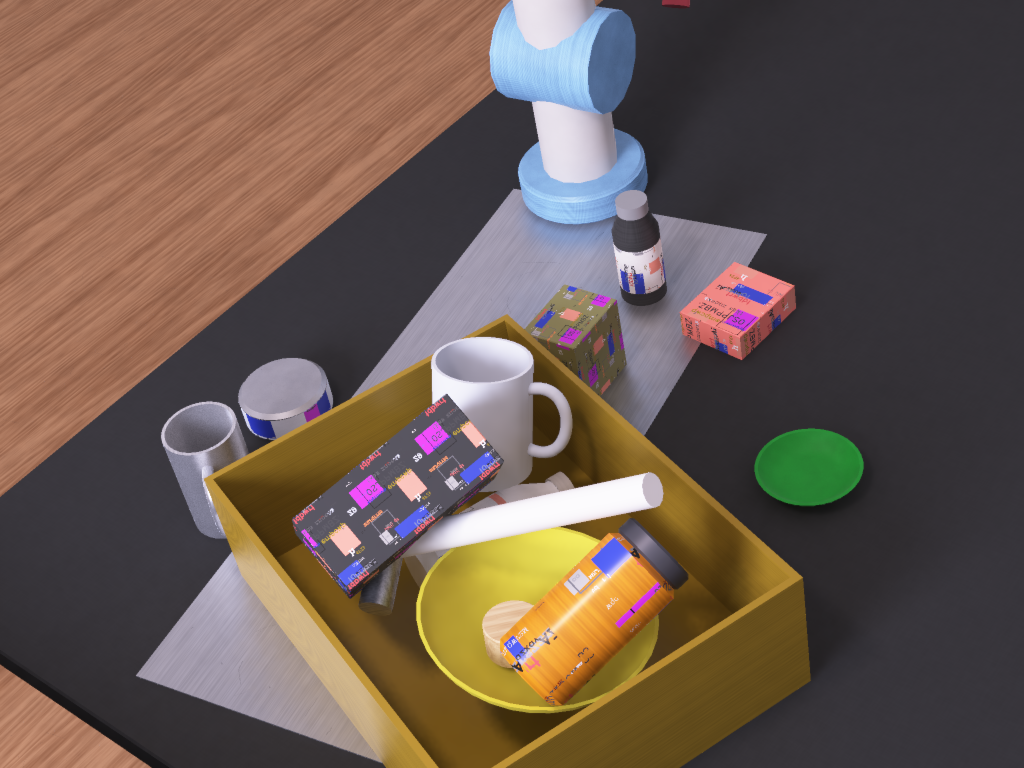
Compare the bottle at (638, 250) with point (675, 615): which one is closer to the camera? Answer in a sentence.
Depth-wise, of the bottle at (638, 250) and point (675, 615), the nearer is point (675, 615).
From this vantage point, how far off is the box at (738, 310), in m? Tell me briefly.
The scene depth at the box at (738, 310) is 1.65 meters.
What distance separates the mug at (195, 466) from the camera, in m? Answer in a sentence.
The camera sees the mug at (195, 466) at a depth of 1.52 meters.
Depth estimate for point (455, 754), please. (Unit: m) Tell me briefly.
Point (455, 754) lies at roughly 1.36 meters from the camera.
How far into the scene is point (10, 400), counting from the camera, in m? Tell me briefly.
Measured from the camera, point (10, 400) is 3.08 meters away.
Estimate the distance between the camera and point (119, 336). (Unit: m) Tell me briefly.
The image puts point (119, 336) at a depth of 3.17 meters.
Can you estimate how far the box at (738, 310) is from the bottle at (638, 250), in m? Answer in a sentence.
Taking depth into account, the bottle at (638, 250) and the box at (738, 310) are 0.11 meters apart.
